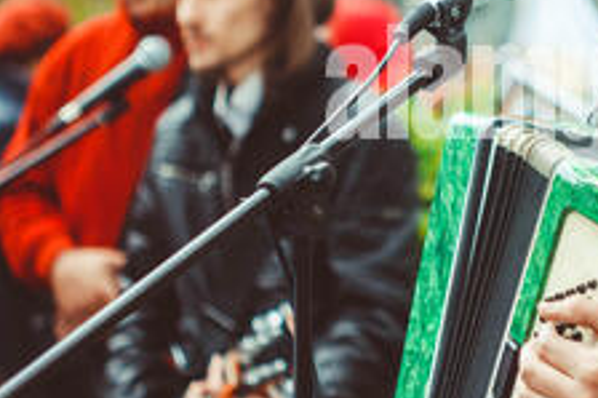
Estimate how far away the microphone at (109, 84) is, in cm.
364.1
